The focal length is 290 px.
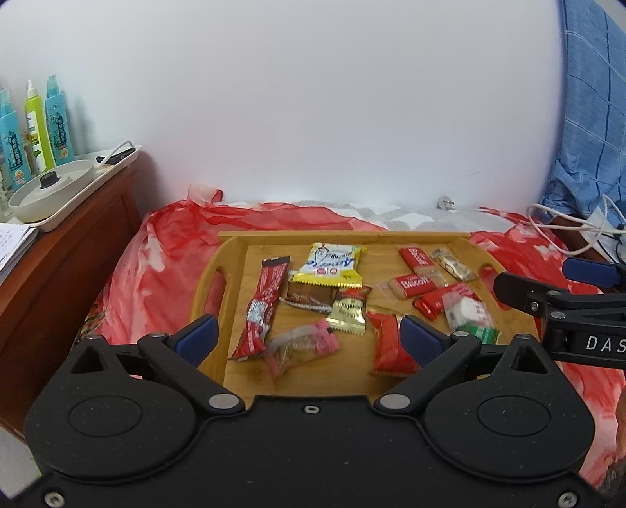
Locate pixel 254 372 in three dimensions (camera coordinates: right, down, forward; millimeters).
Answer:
(-49, 111, 235)

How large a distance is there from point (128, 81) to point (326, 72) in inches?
14.98

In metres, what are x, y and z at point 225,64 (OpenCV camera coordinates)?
(-0.150, -0.319, 0.424)

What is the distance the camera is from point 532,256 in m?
0.414

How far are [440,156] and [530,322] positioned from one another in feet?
1.308

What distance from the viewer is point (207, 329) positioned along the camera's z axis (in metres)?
0.123

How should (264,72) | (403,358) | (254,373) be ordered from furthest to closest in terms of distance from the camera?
(264,72) → (254,373) → (403,358)

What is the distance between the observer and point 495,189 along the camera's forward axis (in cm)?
58.0

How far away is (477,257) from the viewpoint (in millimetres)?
351

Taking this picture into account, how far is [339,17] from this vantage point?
0.383 m

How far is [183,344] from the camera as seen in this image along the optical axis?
103mm

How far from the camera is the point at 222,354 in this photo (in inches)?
9.54

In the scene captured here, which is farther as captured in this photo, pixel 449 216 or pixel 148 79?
pixel 449 216

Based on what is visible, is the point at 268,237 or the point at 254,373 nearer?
the point at 254,373

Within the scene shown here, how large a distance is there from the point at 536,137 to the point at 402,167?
362 millimetres

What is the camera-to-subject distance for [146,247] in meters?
0.401

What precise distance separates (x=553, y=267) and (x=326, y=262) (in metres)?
0.424

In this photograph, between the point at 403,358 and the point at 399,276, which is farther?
the point at 399,276

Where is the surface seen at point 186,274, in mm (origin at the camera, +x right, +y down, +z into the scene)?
(-161, 36, 352)

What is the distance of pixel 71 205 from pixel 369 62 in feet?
1.712

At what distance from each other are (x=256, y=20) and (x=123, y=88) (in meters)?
0.286

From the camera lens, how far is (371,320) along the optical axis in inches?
10.52

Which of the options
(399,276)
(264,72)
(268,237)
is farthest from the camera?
(264,72)
